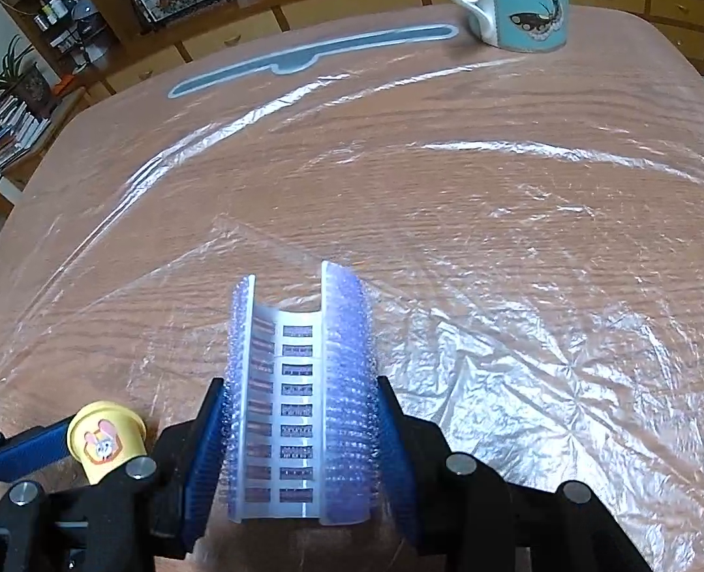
Judging by depth only, is the table at pixel (517, 222) nearer to the viewer than the spot at (82, 240)?
Answer:
yes
Find the distance between the spot at (491, 5) and the camera. (Unit: millimetres)
Answer:
220
Could you estimate how far the spot at (564, 418) is from the camera? (Unit: millimetres)
Answer:
131
Which is closer to where the photo was taken from, the long grey strip at pixel (315, 55) or the spot at (312, 346)?
Answer:
spot at (312, 346)
Please tell me the depth of the pale purple hair roller at pixel (299, 398) as seen from the camera. (Unit: millimetres)
Answer:
105
Given the spot at (568, 535) and the spot at (234, 439), return the one closer to the camera.
Answer:
spot at (568, 535)
Please verify whether the lens is less than 3000 mm from the spot at (167, 64).
Answer:
yes
Estimate, in the real 3D scene, the distance from the table at pixel (517, 222) to the pale purple hair roller at pixel (299, 398). (Unit: millimetres)
Answer:
131
